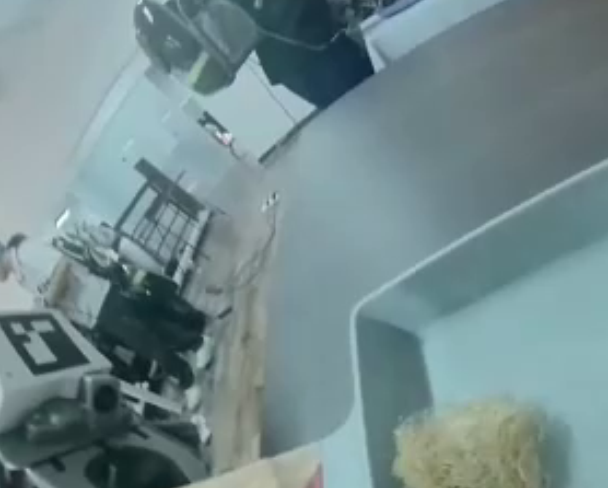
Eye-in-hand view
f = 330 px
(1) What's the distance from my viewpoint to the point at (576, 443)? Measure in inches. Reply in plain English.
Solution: 2.9 inches or so.
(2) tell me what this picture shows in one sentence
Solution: it's a tilted, slightly blurry view of a grey surface with a pale bin holding a tangled yellowish clump, and a cluttered room with robot-like equipment in the background.
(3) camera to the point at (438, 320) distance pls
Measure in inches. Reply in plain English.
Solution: I'd estimate 6.2 inches.
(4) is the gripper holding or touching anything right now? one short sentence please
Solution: no, it doesn't look like anything is being held or touched in this view.
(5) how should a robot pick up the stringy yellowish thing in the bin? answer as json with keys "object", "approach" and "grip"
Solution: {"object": "stringy yellowish clump", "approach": "come down from above, staying clear of the bin walls", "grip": "close gently around the middle of the clump so loose strands don't slip out"}
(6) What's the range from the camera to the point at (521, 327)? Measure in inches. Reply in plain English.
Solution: Looks like 4.7 inches.
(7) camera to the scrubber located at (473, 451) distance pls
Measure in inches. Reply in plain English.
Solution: Estimated at 3.4 inches.
